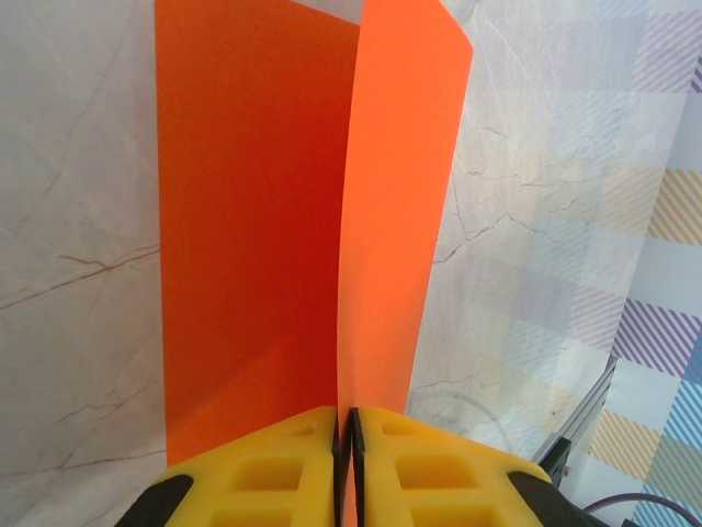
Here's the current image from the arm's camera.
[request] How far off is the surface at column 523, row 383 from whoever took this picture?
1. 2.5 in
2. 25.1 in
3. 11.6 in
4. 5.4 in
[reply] 3. 11.6 in
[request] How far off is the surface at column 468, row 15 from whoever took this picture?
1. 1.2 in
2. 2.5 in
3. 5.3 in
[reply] 3. 5.3 in
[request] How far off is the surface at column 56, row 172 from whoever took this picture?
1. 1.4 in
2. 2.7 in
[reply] 2. 2.7 in
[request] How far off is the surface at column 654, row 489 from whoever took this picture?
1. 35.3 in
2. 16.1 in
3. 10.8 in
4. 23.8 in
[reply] 4. 23.8 in
